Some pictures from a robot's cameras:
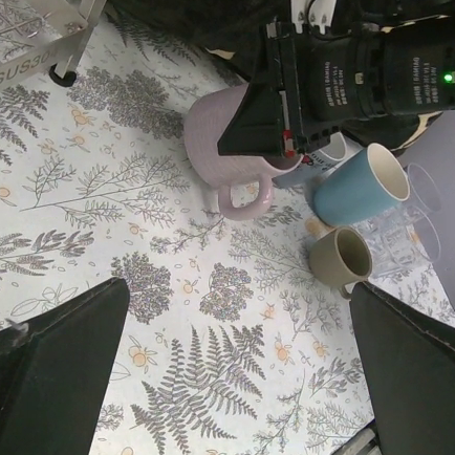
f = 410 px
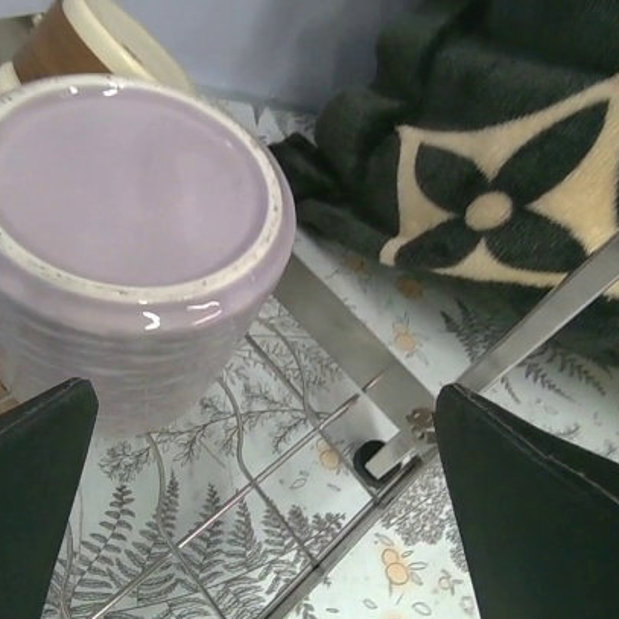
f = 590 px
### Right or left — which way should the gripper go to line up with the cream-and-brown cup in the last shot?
Left

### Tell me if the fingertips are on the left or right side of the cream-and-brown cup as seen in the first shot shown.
Left

